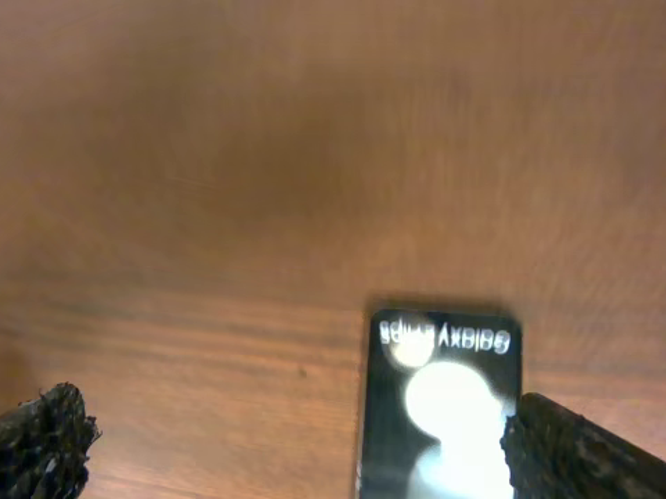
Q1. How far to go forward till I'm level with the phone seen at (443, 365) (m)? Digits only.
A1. 0.101

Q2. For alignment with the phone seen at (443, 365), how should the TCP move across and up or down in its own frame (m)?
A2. right 0.067, then down 0.069

